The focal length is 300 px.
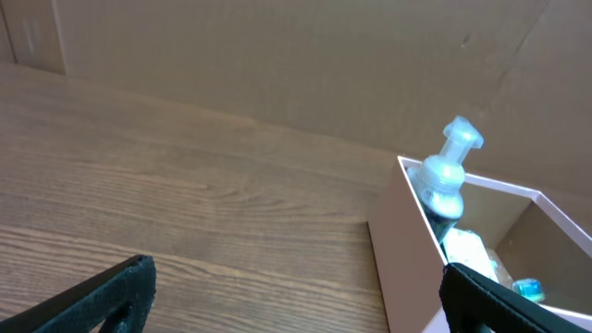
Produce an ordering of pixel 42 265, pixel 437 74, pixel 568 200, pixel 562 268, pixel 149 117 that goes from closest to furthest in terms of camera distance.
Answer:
pixel 42 265 → pixel 562 268 → pixel 149 117 → pixel 437 74 → pixel 568 200

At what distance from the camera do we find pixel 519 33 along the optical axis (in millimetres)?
516

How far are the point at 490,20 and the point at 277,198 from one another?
472 millimetres

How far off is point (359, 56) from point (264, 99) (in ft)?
0.642

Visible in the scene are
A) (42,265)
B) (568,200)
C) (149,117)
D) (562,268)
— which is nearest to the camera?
(42,265)

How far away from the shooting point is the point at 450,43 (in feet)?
1.729

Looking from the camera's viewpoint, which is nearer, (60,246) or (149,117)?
(60,246)

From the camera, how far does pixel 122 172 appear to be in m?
0.373

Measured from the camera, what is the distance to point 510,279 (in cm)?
36.8

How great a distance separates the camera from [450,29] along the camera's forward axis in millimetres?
515

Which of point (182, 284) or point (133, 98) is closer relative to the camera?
point (182, 284)

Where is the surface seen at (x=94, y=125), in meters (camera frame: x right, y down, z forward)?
(-0.306, -0.064, 0.451)

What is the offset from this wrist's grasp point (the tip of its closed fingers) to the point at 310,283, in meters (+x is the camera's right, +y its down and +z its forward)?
(0.014, 0.080, 0.200)

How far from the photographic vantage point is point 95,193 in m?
0.331

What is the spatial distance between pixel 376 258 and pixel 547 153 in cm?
54.8

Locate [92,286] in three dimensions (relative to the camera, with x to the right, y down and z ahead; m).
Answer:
(-0.048, 0.028, 0.070)

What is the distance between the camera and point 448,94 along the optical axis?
0.575m

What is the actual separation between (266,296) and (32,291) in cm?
18.1

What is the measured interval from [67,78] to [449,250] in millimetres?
711

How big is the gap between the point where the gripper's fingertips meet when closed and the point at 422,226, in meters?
0.198

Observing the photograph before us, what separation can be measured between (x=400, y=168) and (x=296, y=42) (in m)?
0.325

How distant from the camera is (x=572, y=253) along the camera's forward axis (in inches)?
12.05

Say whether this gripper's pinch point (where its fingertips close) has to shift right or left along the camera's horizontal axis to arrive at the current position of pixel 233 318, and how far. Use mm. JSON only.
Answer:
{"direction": "left", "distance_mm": 51}

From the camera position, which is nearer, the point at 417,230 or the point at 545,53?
the point at 417,230

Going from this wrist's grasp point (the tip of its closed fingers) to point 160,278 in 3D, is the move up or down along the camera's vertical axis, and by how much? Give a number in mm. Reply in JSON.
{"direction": "down", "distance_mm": 64}

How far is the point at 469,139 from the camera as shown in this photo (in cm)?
27.6

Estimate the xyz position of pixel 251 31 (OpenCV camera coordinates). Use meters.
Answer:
(-0.081, -0.239, 0.527)
